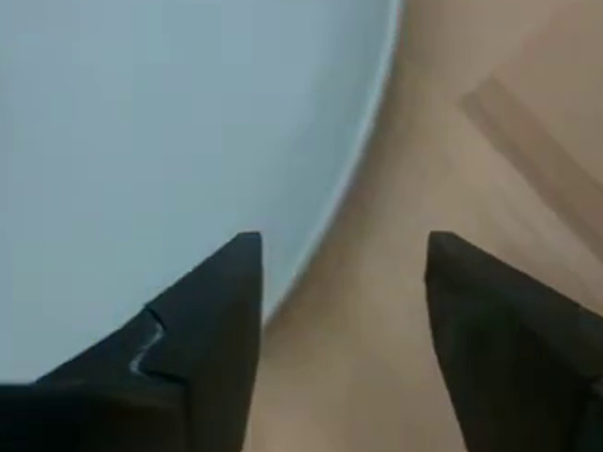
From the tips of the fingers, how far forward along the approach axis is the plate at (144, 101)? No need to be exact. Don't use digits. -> eleven centimetres
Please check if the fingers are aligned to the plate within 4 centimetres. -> no
